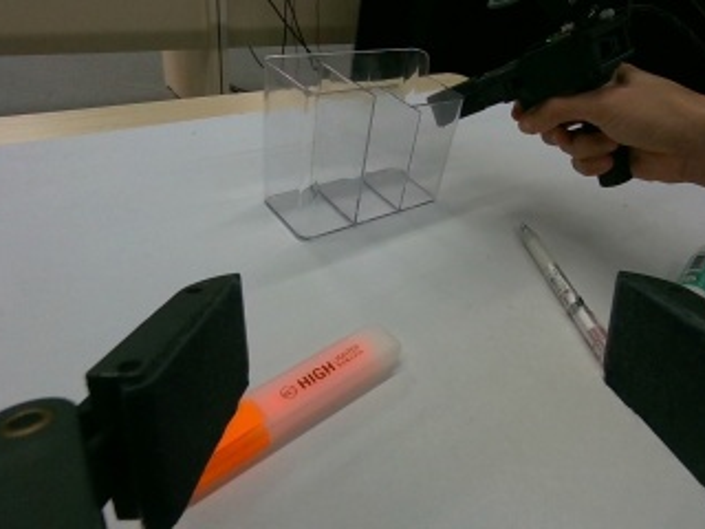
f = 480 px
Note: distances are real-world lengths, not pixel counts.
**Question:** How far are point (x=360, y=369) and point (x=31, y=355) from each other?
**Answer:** Around 15.2 cm.

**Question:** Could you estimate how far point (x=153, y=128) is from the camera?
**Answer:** Maybe 42.2 cm.

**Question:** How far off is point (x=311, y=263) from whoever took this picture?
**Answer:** 30.8 cm.

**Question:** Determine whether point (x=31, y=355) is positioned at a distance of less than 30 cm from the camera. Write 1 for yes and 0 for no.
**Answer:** 1

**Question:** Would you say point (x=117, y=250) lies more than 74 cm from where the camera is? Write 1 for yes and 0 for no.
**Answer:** 0

